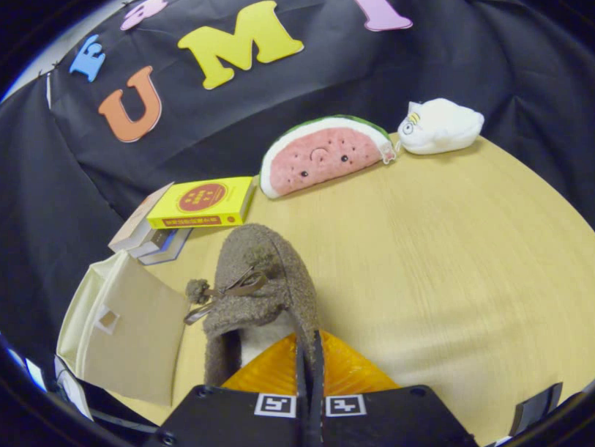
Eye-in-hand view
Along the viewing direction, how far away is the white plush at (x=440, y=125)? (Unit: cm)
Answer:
35.2 centimeters
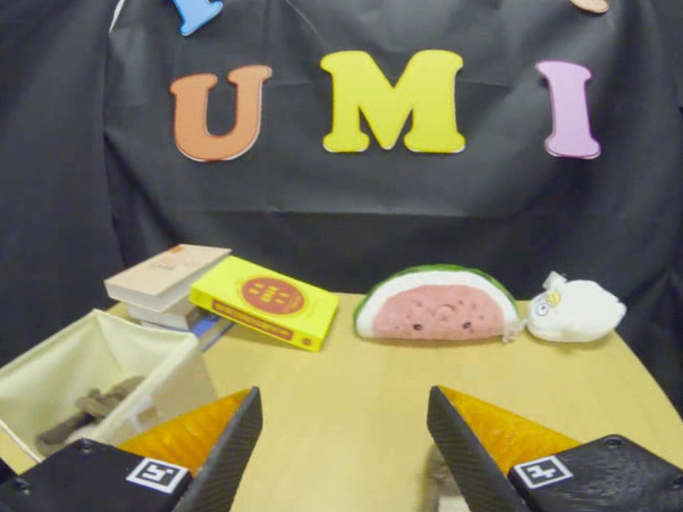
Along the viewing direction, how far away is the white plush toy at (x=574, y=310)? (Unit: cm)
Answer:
48.9 centimeters
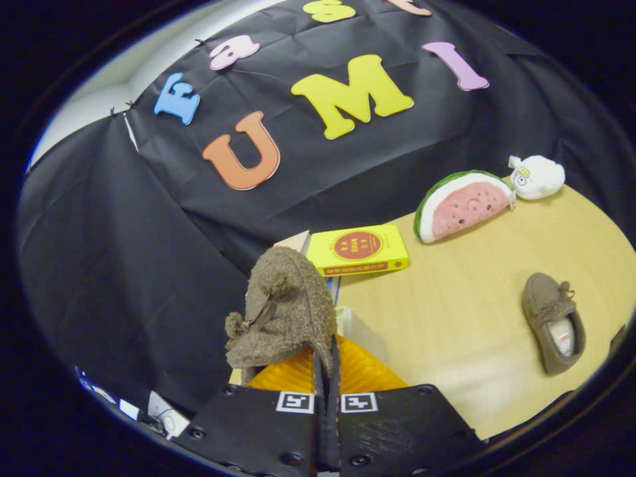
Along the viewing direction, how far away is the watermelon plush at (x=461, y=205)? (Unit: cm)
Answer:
43.4 centimeters
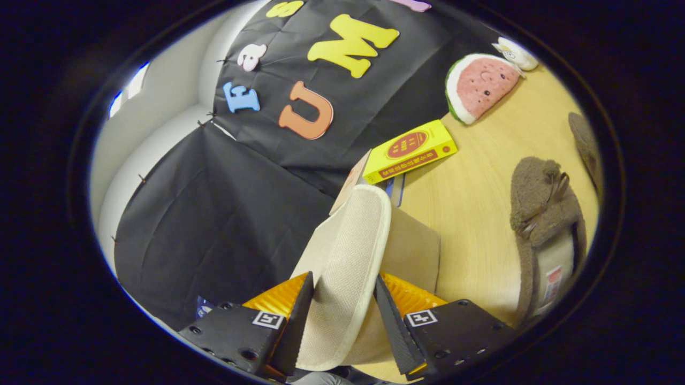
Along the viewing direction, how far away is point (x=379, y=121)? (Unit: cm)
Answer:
69.3 centimeters
